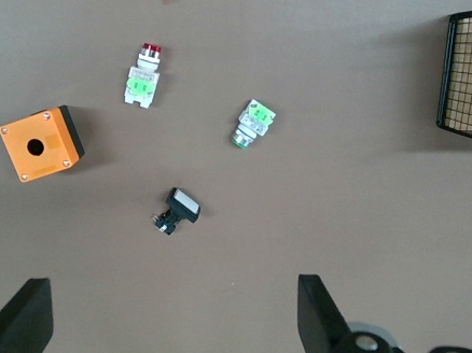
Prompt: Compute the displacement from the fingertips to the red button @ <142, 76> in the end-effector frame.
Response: 7.0 centimeters left, 9.6 centimeters up, 39.2 centimeters forward

